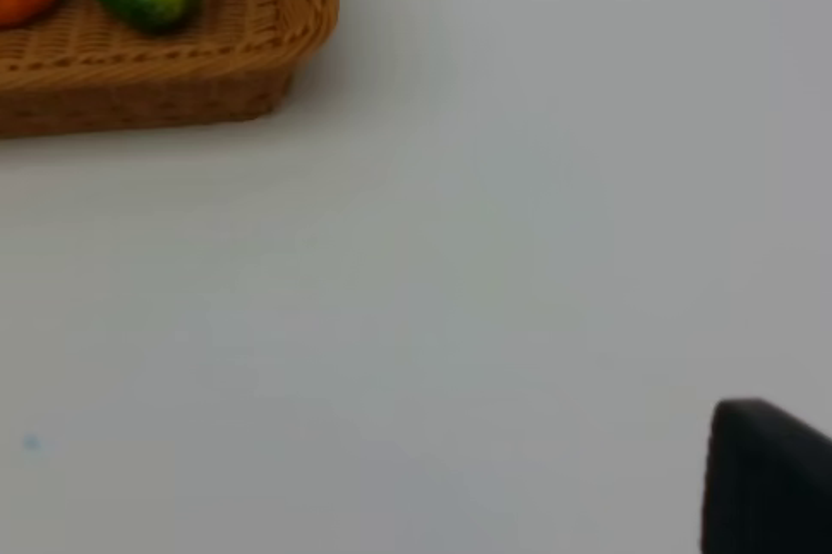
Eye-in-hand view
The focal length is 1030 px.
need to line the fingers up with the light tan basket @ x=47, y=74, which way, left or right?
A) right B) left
B
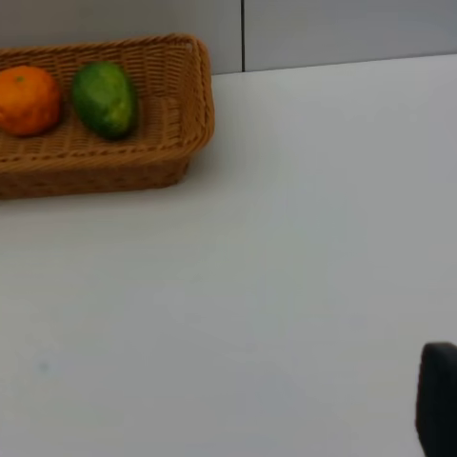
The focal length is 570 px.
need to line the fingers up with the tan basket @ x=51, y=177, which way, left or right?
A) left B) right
A
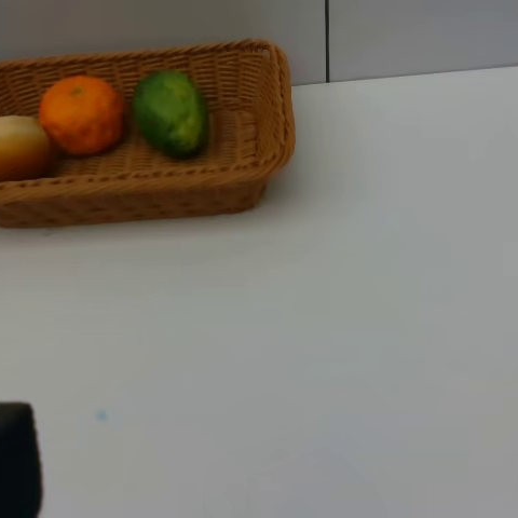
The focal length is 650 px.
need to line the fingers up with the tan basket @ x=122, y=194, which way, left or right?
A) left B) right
A
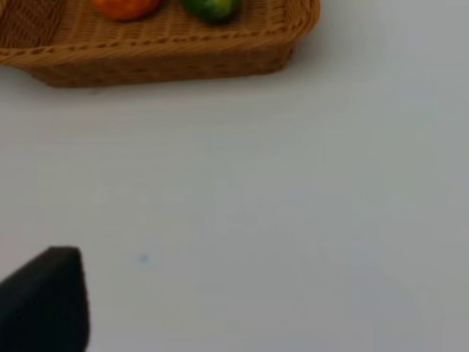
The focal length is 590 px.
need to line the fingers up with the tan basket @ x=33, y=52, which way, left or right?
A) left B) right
A
